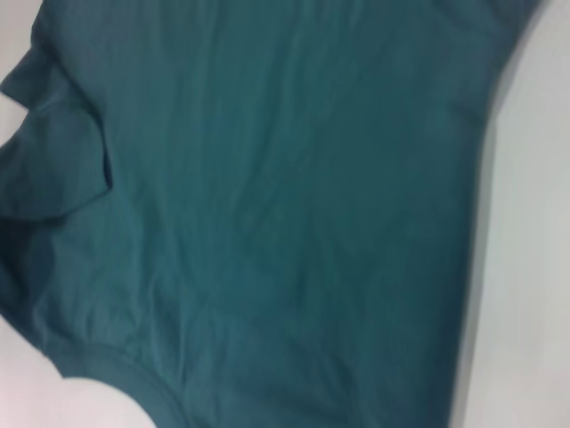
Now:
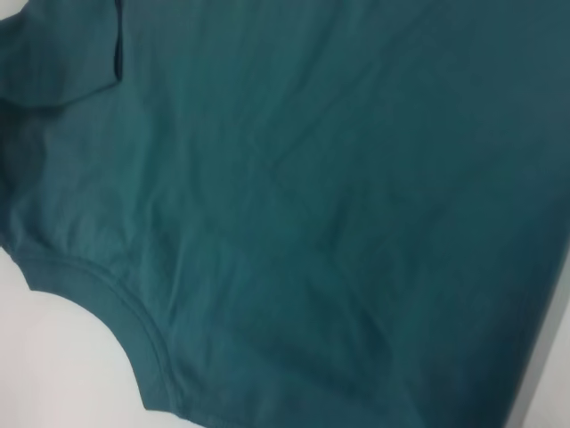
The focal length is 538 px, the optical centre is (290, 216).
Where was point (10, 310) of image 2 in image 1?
[46, 399]
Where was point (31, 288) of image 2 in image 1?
[64, 376]
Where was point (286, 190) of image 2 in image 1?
[257, 262]
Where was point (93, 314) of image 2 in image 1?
[118, 390]
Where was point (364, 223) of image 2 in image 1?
[320, 280]
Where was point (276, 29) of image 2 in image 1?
[229, 132]
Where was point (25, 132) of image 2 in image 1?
[35, 241]
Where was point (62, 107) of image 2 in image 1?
[65, 215]
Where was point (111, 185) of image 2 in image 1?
[116, 277]
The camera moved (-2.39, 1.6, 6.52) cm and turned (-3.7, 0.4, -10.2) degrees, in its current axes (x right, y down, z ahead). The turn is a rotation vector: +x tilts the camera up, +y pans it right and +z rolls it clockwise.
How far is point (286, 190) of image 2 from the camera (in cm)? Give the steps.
In image 1: (257, 262)
Lens distortion: small
With the camera's turn undone = (257, 262) rotated by (3.7, -0.4, 10.2) degrees = (249, 220)
Parallax in x = 249 − 286 = -37 px
Pixels from centre = 249 − 290 = -41 px
Depth = (focal length × move right − pixels from centre × move ahead) / parallax = (538 × (-2.39) − (-41) × 6.52) / (-37) = (-1285.82 − (-267.32)) / (-37) = -1018.5 / (-37) = 27.5 cm
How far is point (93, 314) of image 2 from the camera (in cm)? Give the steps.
In image 1: (118, 390)
Lens distortion: small
With the camera's turn undone = (118, 390) rotated by (3.7, -0.4, 10.2) degrees = (92, 320)
Parallax in y = 320 − 314 = 6 px, too small to triangulate
Depth ≈ 35.0 cm
